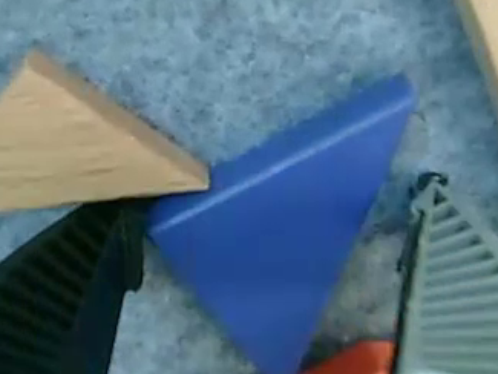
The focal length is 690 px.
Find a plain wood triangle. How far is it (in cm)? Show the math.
Location: (52, 143)
Edge pixels: (40, 53), (57, 204)
Apparent size = √((57 - 40)² + (204 - 53)²) = 152 px
True size ≈ 2.3 cm
Distance from the camera = focal length · true size / apparent size = 690 · 2.3 / 152 = 10.4 cm
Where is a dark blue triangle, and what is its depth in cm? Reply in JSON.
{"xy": [261, 246], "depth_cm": 11.3}
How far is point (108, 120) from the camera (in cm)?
10.0
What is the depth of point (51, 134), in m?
0.100
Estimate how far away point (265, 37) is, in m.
0.104
